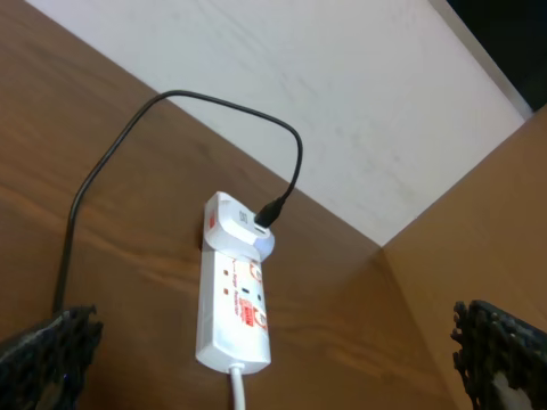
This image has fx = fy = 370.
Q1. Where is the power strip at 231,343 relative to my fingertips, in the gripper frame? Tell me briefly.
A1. Go 1.1 in left, 5.7 in down and 5.6 in forward.

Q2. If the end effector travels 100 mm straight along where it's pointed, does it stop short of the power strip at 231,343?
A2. yes

